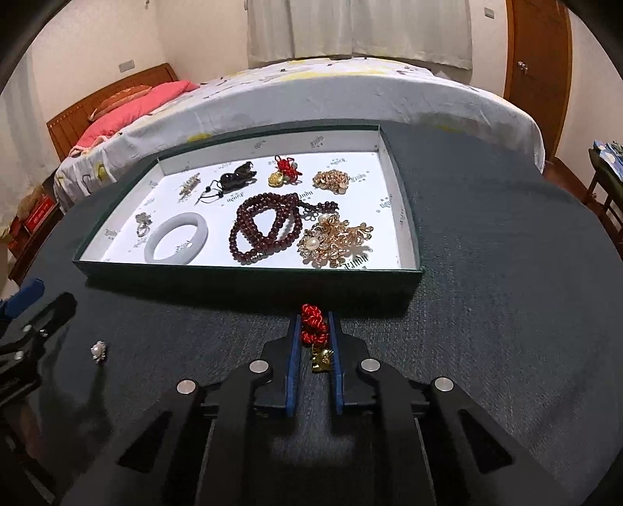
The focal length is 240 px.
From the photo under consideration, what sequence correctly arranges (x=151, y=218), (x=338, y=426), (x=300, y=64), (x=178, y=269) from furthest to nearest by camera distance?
(x=300, y=64)
(x=151, y=218)
(x=178, y=269)
(x=338, y=426)

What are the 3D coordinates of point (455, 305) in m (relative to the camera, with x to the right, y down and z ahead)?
(0.088, 0.028, 0.129)

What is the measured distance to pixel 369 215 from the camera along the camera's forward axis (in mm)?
185

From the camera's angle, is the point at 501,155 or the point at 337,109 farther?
the point at 337,109

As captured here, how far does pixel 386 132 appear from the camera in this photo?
0.323 m

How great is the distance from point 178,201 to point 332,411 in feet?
0.866

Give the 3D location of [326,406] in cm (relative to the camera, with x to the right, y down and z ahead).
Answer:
(0.6, 7.3, 10.3)

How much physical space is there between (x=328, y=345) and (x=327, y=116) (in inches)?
17.72

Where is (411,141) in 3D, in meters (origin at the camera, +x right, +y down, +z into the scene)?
(0.139, -0.173, 0.292)

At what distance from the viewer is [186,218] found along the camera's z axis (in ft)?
0.679

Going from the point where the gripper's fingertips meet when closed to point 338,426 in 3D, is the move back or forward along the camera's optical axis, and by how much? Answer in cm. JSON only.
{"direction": "back", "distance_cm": 3.3}

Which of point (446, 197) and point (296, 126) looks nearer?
point (446, 197)

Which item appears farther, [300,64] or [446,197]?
[300,64]

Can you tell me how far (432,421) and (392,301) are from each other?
8.1 centimetres

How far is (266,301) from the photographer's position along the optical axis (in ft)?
0.464

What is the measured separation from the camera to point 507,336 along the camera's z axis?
0.108 meters

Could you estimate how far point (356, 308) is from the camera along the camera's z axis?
0.447ft

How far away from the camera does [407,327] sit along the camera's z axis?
126 mm

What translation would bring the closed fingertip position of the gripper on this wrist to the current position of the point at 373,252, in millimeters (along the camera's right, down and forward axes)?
(39, -43, 31)

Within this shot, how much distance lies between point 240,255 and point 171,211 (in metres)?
0.134

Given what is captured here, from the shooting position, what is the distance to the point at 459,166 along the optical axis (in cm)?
23.7

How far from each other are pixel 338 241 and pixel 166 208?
21.1 centimetres

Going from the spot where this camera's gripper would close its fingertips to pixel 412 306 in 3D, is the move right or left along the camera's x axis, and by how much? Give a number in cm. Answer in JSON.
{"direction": "right", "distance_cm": 5.7}

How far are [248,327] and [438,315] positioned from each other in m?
0.114

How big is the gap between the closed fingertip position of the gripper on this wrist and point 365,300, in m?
0.031

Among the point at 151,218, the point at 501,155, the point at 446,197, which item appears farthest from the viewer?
the point at 501,155

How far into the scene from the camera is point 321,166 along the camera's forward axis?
24.4cm
